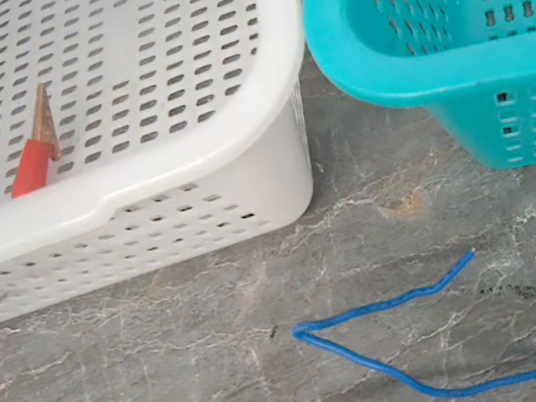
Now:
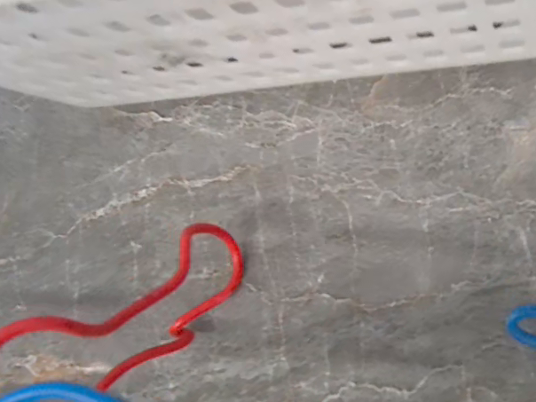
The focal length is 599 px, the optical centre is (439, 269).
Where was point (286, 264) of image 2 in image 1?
out of view
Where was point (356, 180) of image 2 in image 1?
[148, 341]
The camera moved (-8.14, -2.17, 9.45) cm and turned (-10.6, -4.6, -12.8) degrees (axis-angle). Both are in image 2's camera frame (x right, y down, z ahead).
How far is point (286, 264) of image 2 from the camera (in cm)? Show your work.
Same point in image 1: out of view, so can't triangulate
Estimated depth ≈ 17.9 cm
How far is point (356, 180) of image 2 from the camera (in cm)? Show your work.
Same point in image 1: (148, 341)
Lens distortion: small, but non-square pixels can throw off triangulation
Estimated depth ≈ 18.0 cm
